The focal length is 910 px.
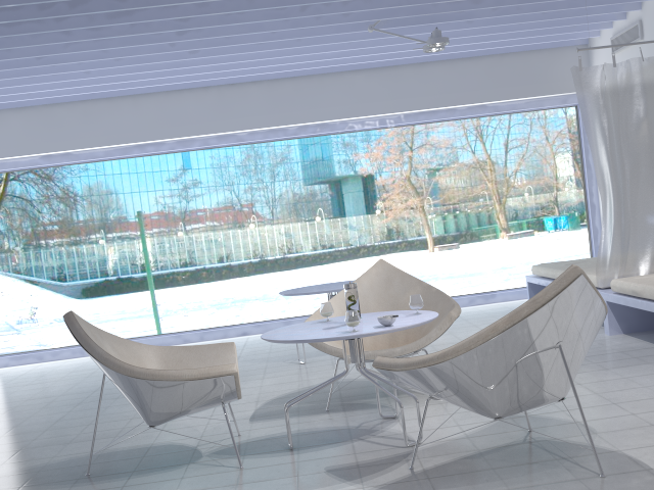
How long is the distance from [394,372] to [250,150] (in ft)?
24.9

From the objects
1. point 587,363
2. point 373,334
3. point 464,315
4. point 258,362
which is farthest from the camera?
point 464,315

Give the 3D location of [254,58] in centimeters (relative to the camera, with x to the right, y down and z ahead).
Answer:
(-60, -157, 783)

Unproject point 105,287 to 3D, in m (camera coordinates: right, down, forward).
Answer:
(-2.57, 0.50, 10.67)

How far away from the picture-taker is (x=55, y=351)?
9038mm

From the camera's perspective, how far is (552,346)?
321 cm

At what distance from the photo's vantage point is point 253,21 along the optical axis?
21.1 ft

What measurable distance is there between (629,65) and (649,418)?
3146mm

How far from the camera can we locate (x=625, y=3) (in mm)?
7555

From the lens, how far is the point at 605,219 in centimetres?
627

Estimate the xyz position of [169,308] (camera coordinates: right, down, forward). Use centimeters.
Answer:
(-184, 75, 1069)

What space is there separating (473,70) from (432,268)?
270 centimetres

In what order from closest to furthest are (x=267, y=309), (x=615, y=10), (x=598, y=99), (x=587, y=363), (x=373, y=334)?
1. (x=373, y=334)
2. (x=587, y=363)
3. (x=598, y=99)
4. (x=615, y=10)
5. (x=267, y=309)

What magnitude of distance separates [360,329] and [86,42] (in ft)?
12.6

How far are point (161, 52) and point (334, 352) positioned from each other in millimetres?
3322

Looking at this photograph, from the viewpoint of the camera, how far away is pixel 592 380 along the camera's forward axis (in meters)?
4.77

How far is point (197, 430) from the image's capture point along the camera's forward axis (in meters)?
4.82

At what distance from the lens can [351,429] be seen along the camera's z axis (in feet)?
14.3

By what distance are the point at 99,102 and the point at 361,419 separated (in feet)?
17.7

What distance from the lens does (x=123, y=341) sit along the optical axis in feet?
14.6

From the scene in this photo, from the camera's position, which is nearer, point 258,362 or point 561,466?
point 561,466

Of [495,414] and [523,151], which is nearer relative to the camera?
[495,414]

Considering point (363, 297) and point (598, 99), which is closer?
point (363, 297)
